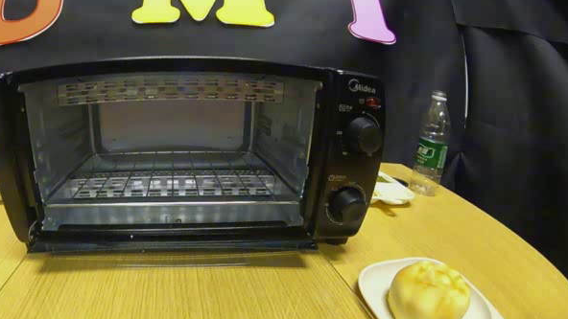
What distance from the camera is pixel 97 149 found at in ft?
1.249

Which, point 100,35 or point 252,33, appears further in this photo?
point 252,33

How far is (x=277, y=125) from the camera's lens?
347 mm

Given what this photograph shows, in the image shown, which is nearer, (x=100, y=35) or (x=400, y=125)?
(x=100, y=35)

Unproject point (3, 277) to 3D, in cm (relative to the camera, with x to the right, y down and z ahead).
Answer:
(-22.7, 10.3, 15.5)

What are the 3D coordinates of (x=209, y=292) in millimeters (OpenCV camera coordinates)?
(-51, 112, 203)

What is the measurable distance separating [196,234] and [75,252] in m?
0.116

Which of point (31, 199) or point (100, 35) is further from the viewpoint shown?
point (100, 35)

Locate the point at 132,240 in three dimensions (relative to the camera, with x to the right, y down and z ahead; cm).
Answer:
(-12.4, 7.5, 22.2)

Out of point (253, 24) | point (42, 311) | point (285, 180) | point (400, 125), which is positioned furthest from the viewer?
point (400, 125)

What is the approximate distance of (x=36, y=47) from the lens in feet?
1.584

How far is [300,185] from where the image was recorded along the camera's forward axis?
0.279 metres

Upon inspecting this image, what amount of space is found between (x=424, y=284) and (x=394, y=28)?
82.9 centimetres

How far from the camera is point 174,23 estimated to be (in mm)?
604

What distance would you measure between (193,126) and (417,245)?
1.157 ft

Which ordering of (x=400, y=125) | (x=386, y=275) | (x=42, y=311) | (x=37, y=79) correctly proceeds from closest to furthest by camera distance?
(x=42, y=311)
(x=37, y=79)
(x=386, y=275)
(x=400, y=125)

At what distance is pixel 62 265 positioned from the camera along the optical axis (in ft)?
0.635

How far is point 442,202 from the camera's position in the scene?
493 mm

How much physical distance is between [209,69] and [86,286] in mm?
211

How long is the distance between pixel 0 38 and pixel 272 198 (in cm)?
73.0

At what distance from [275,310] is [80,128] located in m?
0.326

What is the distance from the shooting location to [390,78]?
807 millimetres

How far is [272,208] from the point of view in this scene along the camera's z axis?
0.271m
